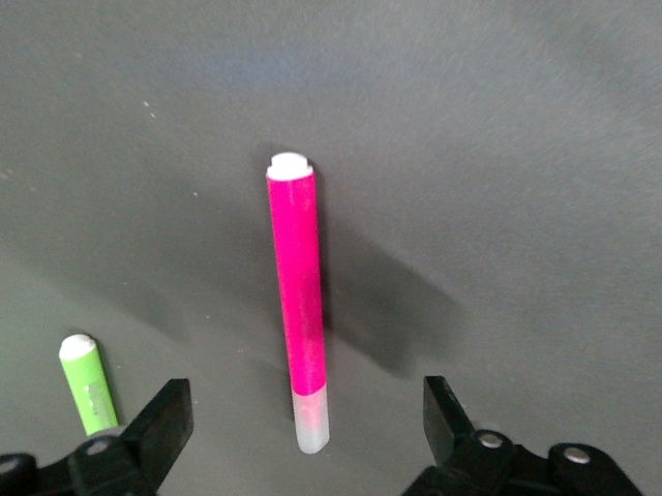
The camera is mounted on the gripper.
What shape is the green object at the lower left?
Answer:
Cylindrical
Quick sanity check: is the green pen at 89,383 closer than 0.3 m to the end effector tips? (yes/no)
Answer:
Yes.
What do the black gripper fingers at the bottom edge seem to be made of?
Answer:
Black plastic with metal screws
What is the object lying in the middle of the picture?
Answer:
A pink marker
